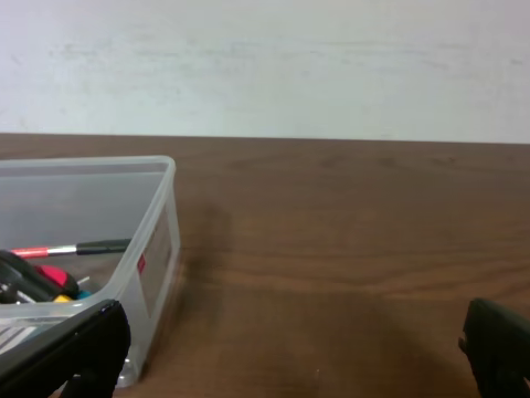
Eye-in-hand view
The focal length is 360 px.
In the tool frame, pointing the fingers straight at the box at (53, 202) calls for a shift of 0.232m to the left and 0.078m down.
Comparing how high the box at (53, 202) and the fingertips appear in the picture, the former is higher.
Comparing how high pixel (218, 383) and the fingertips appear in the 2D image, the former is lower.
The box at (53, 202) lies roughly 0.343m from the fingertips.
